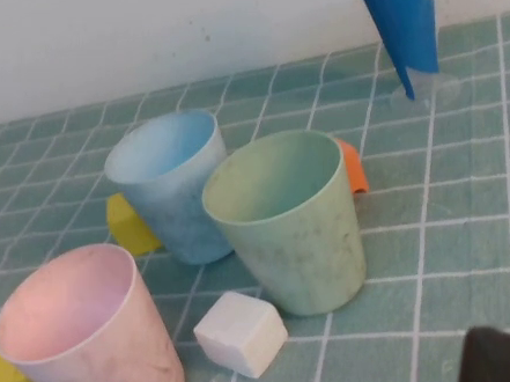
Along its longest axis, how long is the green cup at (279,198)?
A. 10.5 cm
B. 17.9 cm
A
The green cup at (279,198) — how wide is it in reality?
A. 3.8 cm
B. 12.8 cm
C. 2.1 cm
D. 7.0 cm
D
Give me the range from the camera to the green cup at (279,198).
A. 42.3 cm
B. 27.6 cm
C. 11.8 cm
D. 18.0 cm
A
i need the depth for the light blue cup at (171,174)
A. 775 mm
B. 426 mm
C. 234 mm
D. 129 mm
B
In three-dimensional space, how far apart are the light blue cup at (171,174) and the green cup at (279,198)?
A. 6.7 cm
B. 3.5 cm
A
